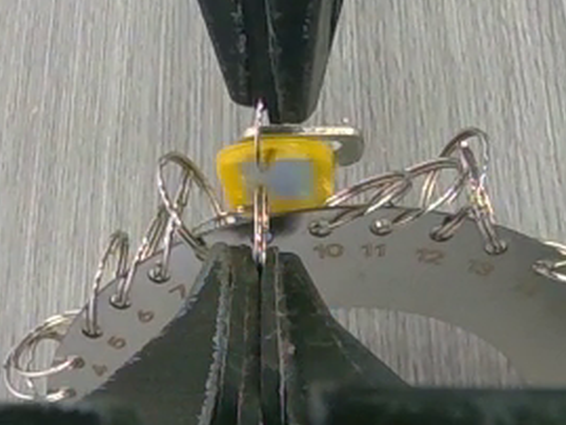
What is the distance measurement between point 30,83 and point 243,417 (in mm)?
277

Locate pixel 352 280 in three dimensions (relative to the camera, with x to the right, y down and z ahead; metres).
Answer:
(0.014, 0.013, 0.163)

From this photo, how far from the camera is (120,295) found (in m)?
0.166

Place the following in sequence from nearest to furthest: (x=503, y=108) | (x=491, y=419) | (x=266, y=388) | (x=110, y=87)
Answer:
(x=491, y=419) < (x=266, y=388) < (x=503, y=108) < (x=110, y=87)

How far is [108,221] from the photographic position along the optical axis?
30.1 cm

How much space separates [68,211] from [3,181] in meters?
0.033

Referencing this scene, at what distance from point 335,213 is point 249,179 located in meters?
0.017

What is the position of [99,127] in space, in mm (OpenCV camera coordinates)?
(-70, -33, 315)

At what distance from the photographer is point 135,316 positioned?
0.168 meters

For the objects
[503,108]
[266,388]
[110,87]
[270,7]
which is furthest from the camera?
[110,87]

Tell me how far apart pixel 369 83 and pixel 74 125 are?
0.115 m

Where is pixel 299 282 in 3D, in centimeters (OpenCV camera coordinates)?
(0.3, 1.0, 12.6)

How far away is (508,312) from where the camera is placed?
0.168 m

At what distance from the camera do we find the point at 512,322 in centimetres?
16.9

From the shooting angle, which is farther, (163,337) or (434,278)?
(434,278)

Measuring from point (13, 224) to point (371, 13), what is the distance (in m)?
0.155

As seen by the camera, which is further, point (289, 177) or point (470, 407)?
point (289, 177)

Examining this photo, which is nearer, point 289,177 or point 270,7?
point 270,7

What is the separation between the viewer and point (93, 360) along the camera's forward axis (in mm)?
173

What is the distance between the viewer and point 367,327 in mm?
264

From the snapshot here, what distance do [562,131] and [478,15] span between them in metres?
0.053

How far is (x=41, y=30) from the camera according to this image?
1.110 ft

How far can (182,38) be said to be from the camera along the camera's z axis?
319 mm
